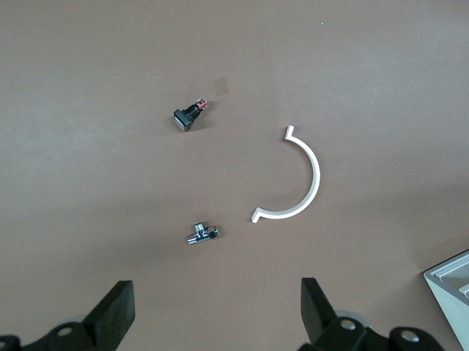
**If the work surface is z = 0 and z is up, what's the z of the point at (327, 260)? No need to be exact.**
about 0.00 m

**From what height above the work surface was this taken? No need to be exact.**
about 0.54 m

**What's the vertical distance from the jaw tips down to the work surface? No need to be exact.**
about 0.39 m

